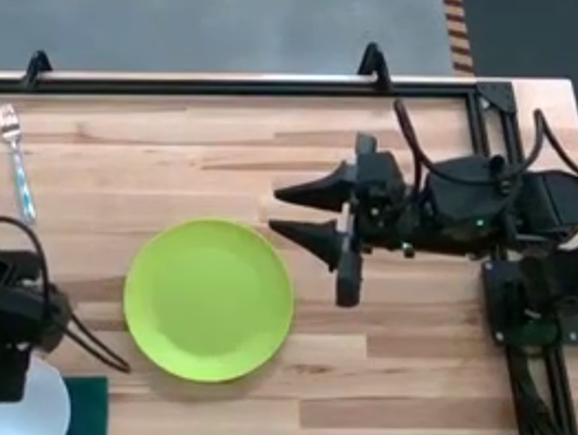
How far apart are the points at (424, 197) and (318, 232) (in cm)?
10.8
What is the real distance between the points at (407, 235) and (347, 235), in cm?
5.6
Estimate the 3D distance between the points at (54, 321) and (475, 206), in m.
0.435
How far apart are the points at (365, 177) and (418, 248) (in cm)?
9.9
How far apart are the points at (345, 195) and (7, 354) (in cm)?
44.0
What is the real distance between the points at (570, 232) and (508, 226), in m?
0.071
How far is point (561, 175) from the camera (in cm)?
66.6
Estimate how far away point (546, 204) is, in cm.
65.3
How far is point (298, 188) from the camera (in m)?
0.730
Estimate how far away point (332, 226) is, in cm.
67.6
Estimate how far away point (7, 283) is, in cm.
74.2
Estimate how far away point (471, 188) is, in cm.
59.4
